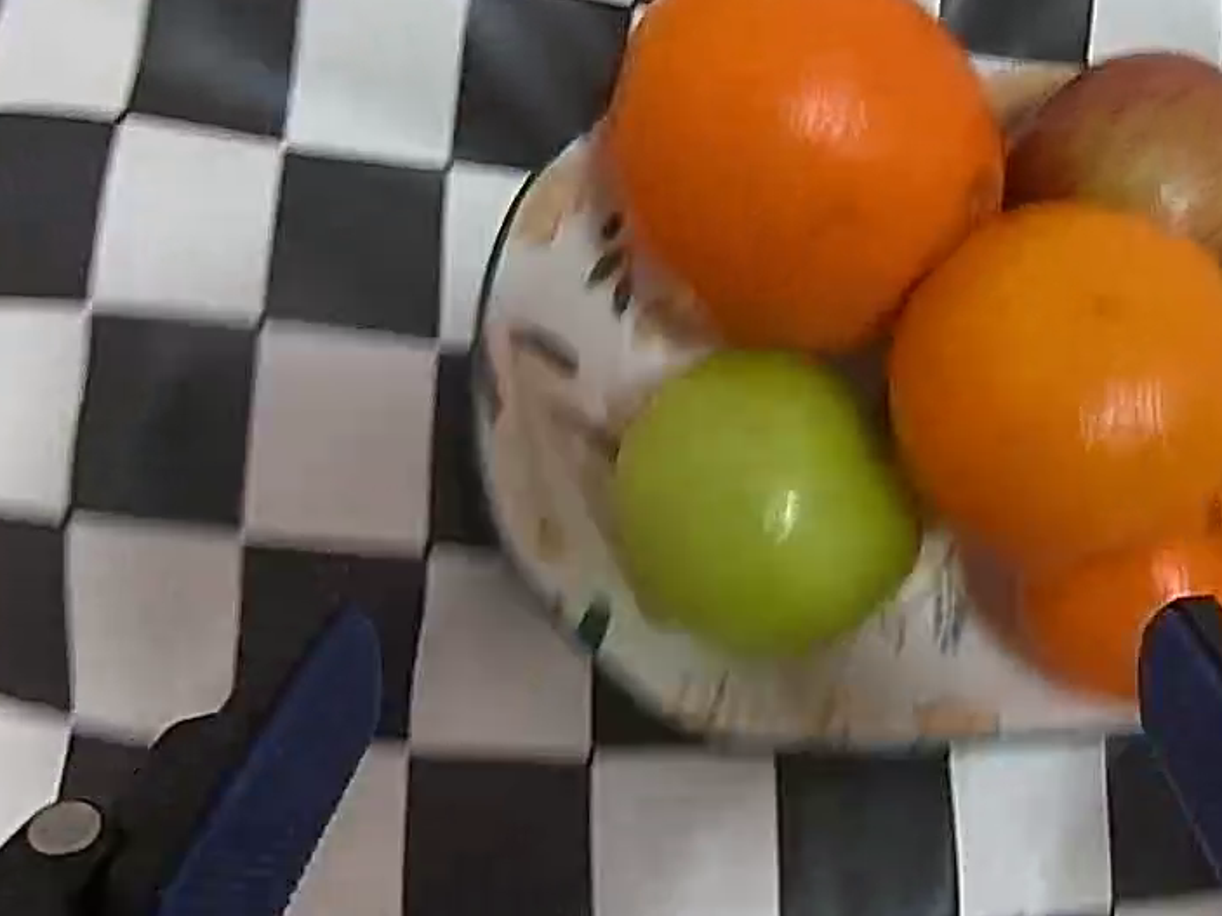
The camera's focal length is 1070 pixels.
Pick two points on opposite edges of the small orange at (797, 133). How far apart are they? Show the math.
Actual span ≈ 6.9 cm
Edges: (666, 272), (920, 5)
Apparent span = √((920 - 666)² + (272 - 5)²) = 369 px
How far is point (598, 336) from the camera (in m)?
0.226
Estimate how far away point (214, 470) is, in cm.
19.5
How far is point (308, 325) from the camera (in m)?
0.209
